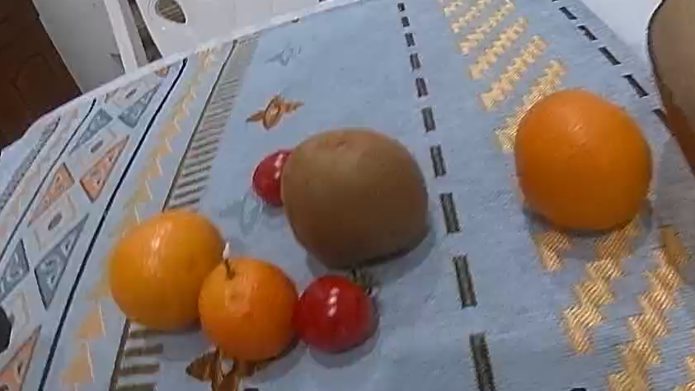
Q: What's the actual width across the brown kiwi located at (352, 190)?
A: About 56 mm.
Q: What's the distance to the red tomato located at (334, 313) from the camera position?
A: About 181 mm.
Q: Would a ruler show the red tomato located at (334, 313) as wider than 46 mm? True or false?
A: False.
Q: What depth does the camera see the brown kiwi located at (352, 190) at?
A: About 187 mm.
